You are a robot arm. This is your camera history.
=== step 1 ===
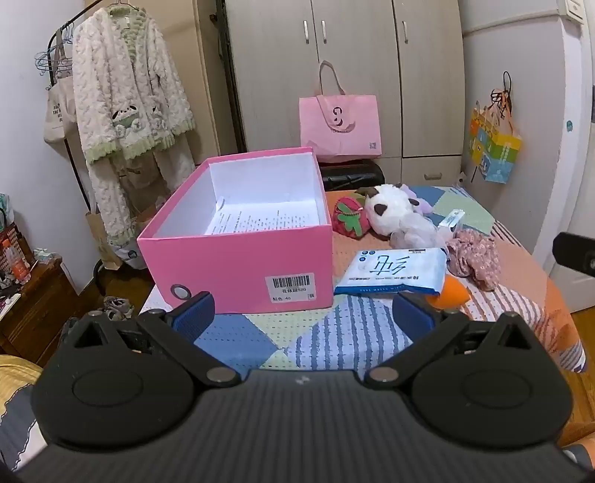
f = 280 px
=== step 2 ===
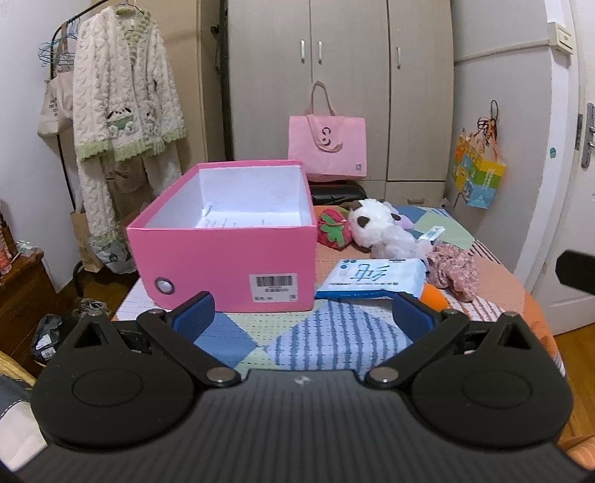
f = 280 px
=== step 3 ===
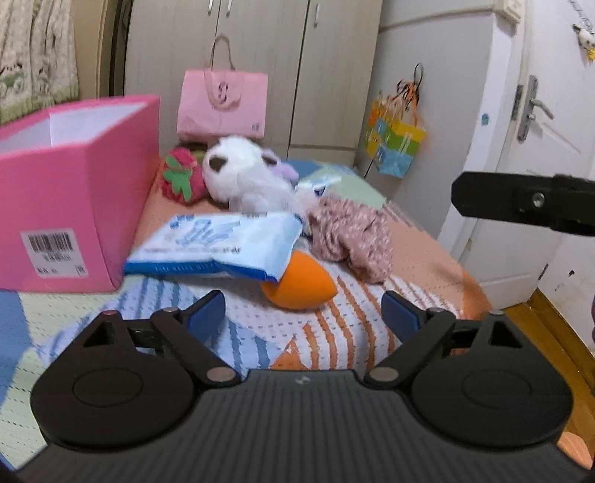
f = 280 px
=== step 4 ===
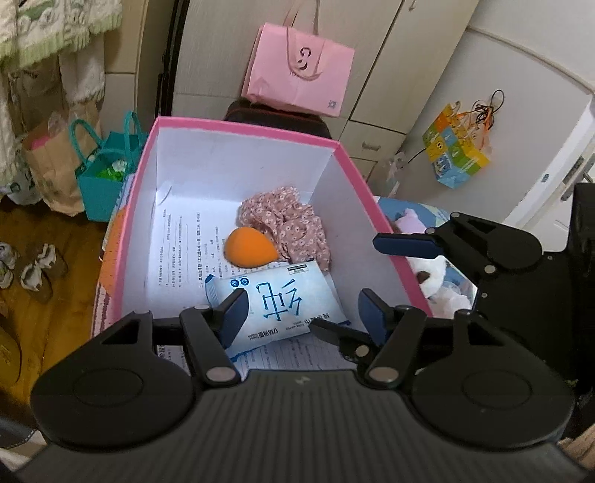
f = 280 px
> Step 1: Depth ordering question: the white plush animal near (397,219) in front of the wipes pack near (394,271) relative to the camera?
No.
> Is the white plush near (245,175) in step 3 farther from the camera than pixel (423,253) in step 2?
No.
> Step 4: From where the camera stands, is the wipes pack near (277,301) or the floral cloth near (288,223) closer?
The wipes pack.
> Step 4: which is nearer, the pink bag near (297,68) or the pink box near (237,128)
The pink box.
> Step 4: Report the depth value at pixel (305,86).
80.3 centimeters.
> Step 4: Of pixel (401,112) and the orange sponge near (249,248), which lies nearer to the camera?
The orange sponge near (249,248).
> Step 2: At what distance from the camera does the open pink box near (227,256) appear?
27.6 centimeters.
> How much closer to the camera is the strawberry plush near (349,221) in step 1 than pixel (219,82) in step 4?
42.4 centimeters.
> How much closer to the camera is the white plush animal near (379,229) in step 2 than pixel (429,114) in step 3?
40.5 centimeters.
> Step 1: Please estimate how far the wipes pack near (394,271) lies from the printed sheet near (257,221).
27.4 centimeters.
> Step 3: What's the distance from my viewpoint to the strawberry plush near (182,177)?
28.3 centimeters.
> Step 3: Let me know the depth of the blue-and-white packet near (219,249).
17.5 centimeters.
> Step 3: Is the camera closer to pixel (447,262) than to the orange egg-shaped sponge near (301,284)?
No.
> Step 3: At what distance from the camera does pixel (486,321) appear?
8.2 centimeters.
